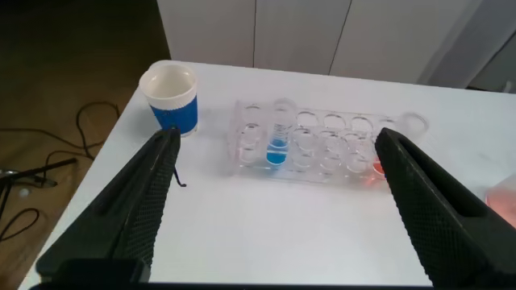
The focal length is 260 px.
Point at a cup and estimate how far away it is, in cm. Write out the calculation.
Pixel: (169, 80)
Edge pixels: (147, 101), (195, 99)
Apparent span = √((195 − 147)² + (101 − 99)²) = 48 px
Actual span ≈ 6.3 cm
Distance from the camera = focal length × actual span ÷ apparent span = 260 × 6.3 ÷ 48 = 34.1 cm
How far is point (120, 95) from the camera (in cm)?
154.0
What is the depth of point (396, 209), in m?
0.348
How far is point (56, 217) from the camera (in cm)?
109.1
